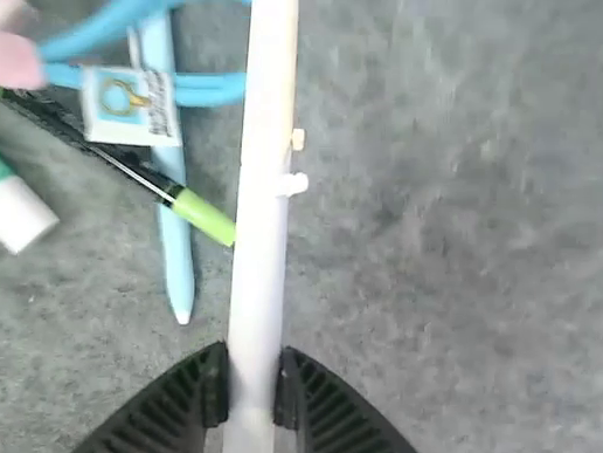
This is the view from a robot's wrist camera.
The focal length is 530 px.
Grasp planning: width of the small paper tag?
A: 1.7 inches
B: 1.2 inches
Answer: B: 1.2 inches
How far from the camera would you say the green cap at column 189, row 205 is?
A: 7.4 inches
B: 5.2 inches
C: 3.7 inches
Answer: A: 7.4 inches
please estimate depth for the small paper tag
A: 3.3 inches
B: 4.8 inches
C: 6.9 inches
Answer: C: 6.9 inches
